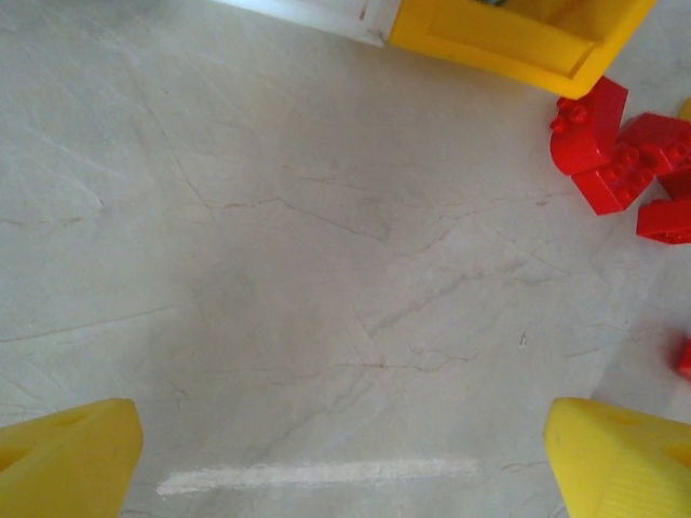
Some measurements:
Question: How much extra distance from the camera does the point at (640,78) have compared with the point at (143,134) in cm? Number only.
Answer: 8.4

Question: Find the depth of the red legos at (615,162). Report lengths in cm. Number only.
Answer: 25.1

Question: What's the camera depth reading for the point at (71,168) in cm? Number only.
Answer: 19.4

Question: What's the z-distance of the point at (134,379) from the camera in cm? Number only.
Answer: 19.5

